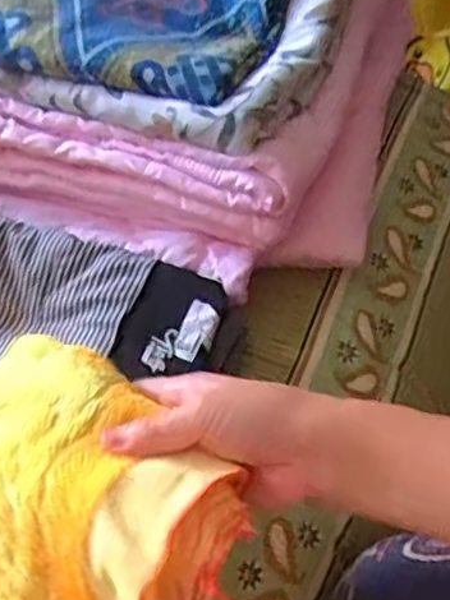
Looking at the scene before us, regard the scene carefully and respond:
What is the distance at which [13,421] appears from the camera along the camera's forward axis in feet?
1.36

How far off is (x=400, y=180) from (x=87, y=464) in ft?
1.44

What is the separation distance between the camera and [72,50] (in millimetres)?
597

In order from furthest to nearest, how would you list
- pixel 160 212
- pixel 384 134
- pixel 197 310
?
pixel 384 134 > pixel 160 212 > pixel 197 310

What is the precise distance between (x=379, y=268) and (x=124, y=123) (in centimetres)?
24.1

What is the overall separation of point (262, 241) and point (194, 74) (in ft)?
0.44

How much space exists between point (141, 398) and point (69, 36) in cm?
32.8

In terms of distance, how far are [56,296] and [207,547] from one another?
277 mm

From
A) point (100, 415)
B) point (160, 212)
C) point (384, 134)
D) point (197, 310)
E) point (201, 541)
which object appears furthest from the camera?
point (384, 134)

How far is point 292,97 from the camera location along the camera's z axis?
604 millimetres

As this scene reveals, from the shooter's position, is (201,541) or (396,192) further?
(396,192)

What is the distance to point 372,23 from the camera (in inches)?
26.80

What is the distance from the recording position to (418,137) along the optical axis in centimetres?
72.6

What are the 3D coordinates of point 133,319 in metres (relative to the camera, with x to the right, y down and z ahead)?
(-0.066, 0.015, 0.555)

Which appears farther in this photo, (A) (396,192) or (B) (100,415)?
(A) (396,192)

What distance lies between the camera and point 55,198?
2.129ft

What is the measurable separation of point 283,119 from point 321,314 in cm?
15.7

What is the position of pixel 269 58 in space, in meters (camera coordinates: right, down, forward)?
(0.037, -0.196, 0.620)

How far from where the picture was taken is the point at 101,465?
1.250 ft

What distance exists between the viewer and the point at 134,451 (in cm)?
38.5

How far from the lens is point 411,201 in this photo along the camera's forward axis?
2.275ft

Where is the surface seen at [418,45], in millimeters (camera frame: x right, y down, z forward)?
(349, -456, 1343)

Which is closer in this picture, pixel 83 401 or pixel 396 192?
pixel 83 401
